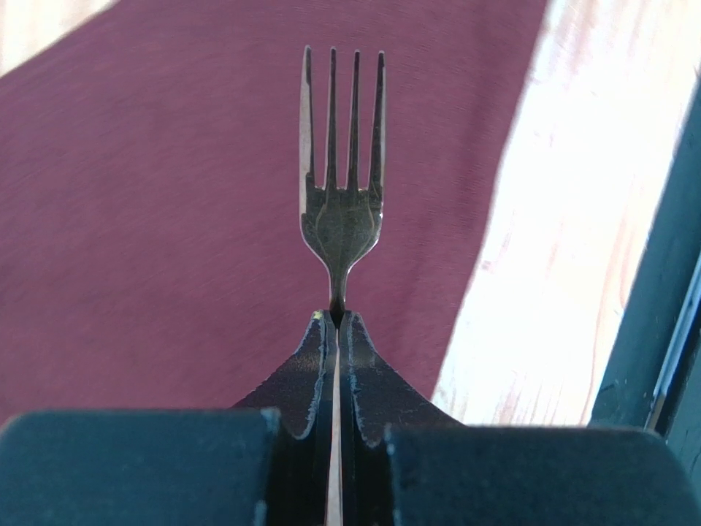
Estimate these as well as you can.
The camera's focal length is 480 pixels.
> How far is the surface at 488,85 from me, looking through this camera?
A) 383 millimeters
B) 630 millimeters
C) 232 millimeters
C
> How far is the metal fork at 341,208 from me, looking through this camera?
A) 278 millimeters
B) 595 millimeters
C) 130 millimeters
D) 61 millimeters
C
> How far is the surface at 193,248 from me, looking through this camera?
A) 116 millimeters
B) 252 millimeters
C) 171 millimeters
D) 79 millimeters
B
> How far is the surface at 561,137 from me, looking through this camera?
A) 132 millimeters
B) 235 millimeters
B
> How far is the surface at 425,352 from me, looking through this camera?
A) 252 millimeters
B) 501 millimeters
A
